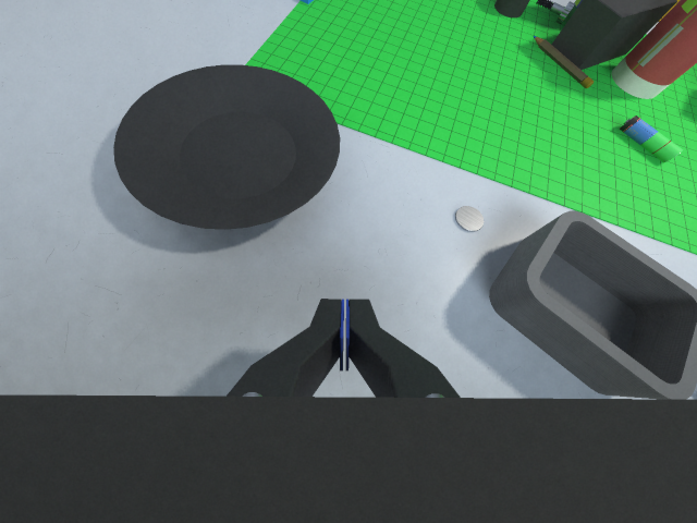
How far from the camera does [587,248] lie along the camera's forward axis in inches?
7.25

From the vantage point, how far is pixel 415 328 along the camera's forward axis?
17.3cm

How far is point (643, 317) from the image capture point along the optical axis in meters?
0.186

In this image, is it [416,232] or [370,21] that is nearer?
[416,232]

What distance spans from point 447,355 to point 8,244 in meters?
0.276

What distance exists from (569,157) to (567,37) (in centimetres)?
15.3

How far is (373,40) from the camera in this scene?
280 millimetres

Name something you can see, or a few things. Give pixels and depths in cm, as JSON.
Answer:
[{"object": "battery", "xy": [650, 138], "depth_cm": 25.2}, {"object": "plate", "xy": [227, 146], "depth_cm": 20.5}, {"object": "pencil", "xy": [564, 62], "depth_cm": 29.2}, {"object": "bolt", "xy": [557, 9], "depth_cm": 32.4}, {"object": "coin", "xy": [469, 218], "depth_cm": 20.8}, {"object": "block", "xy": [608, 28], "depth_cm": 26.1}]

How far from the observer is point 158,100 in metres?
0.198

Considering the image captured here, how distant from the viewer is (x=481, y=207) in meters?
0.216

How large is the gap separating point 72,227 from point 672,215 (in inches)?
17.95

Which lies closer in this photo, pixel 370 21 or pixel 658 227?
pixel 658 227

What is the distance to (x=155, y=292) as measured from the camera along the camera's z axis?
6.48 inches

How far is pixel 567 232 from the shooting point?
0.607 ft

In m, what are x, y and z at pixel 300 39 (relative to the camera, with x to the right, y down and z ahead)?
(-0.047, -0.217, 0.268)

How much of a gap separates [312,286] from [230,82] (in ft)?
0.578

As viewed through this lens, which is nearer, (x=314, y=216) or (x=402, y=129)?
(x=314, y=216)

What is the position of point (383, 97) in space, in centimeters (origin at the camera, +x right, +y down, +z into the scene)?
(3.2, -14.9, 25.0)
